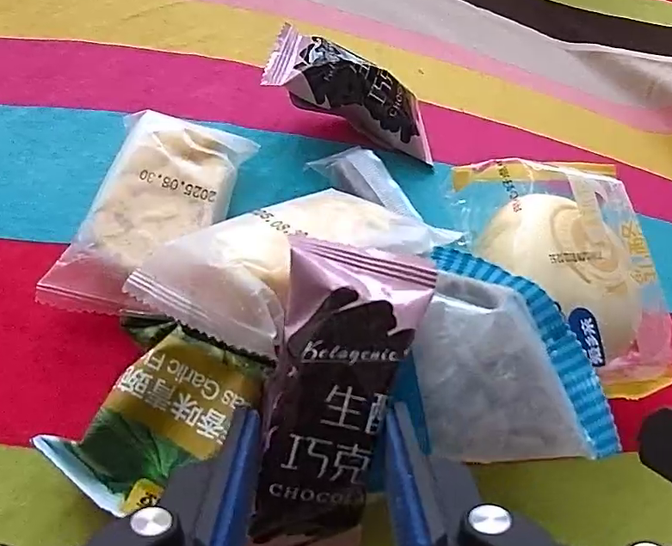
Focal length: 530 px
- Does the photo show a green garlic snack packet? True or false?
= True
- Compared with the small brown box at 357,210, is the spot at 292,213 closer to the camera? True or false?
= No small brown box visible
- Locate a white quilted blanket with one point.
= No white quilted blanket in view
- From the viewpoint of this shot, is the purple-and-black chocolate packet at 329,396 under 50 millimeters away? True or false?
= False
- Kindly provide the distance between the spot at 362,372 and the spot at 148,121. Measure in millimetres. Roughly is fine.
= 116
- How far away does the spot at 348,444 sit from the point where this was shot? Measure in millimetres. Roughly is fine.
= 115
